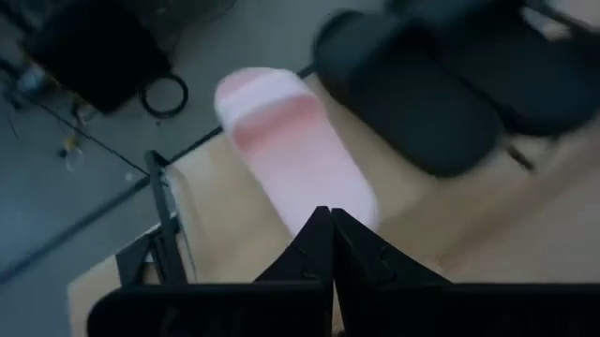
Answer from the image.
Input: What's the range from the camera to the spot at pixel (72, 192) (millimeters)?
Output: Approximately 1823 millimeters
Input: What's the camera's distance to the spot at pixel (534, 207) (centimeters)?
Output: Approximately 36.7 centimeters
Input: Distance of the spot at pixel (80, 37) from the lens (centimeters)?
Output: Approximately 170.3 centimeters
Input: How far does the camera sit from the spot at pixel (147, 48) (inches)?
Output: Approximately 77.9 inches
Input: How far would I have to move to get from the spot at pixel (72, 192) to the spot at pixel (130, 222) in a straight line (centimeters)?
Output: Approximately 55.7 centimeters
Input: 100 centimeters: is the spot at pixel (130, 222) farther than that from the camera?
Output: Yes
